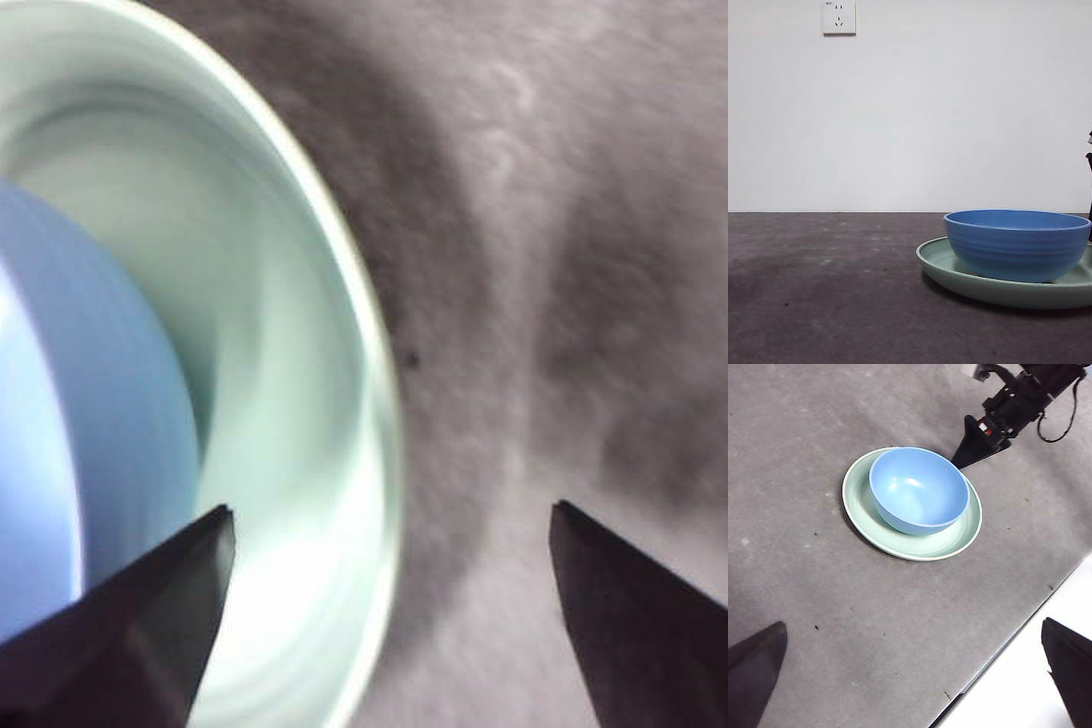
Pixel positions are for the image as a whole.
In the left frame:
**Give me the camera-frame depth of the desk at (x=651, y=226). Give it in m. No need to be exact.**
It's roughly 0.12 meters from the lens.

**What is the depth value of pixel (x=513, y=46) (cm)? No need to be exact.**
About 13 centimeters from the camera.

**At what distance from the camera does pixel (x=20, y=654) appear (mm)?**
About 78 millimeters from the camera.

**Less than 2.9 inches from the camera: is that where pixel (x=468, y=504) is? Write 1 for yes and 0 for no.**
0

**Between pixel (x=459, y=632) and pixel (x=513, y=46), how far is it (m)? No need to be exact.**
My estimate is 0.12 meters.

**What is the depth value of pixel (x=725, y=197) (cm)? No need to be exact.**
Its depth is about 12 centimeters.

